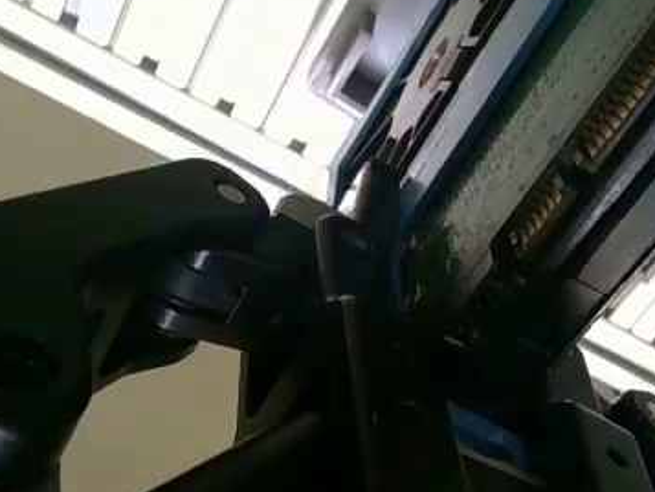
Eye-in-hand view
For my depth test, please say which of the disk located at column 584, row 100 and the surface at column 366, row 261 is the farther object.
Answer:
the surface at column 366, row 261
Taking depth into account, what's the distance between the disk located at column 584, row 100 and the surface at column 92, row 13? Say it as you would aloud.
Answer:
thirty-one centimetres
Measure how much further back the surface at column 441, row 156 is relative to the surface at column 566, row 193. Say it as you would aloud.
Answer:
three centimetres
